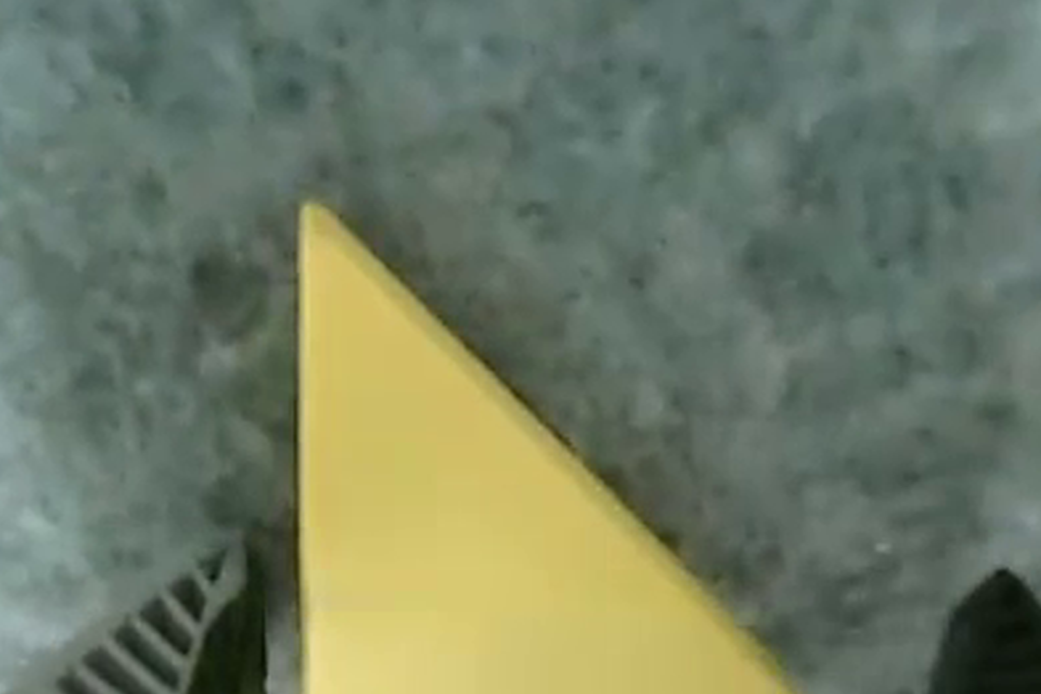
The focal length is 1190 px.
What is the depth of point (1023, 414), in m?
0.118
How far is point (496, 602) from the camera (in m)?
0.115
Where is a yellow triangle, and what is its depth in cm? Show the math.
Location: (528, 684)
Opposite edges: (306, 621), (727, 619)
Span in the image = √((727 - 306)² + (621 - 619)²) = 421 px
Real span ≈ 4.2 cm
Depth = focal length · real span / span in the image = 1190 · 4.2 / 421 = 11.9 cm
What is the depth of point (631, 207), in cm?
11.0
